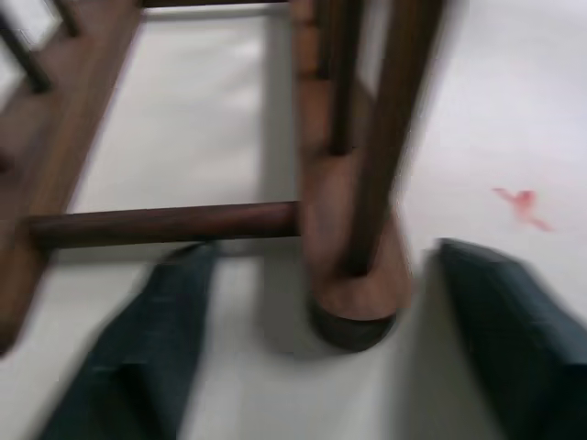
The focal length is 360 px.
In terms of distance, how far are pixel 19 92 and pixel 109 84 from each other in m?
0.033

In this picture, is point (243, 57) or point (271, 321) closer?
point (271, 321)

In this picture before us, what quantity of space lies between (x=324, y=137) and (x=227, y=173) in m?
0.037

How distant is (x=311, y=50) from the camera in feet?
0.438

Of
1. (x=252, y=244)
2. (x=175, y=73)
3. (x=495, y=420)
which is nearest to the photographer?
(x=495, y=420)

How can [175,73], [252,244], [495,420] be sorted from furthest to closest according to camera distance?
[175,73]
[252,244]
[495,420]

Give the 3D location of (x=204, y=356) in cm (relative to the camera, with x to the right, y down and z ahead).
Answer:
(-2.2, 3.3, 8.8)

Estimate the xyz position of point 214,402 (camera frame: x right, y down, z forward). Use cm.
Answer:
(-1.8, 4.1, 8.1)

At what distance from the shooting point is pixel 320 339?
90 millimetres

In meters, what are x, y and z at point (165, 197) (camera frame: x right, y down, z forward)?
(-0.042, -0.008, 0.117)

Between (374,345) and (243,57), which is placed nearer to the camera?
(374,345)

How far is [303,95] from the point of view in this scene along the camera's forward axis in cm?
11.9

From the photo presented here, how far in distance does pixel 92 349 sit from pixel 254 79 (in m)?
0.125

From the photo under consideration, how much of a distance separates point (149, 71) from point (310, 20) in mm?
75

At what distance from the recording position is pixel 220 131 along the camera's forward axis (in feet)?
0.444

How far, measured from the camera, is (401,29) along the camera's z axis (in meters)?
0.048

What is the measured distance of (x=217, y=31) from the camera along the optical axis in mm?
177

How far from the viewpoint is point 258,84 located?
0.497ft

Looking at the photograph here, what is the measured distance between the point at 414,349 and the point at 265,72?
125 millimetres

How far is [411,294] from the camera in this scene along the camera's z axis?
0.077m

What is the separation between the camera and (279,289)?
3.84 inches

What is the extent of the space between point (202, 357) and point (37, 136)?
0.089m
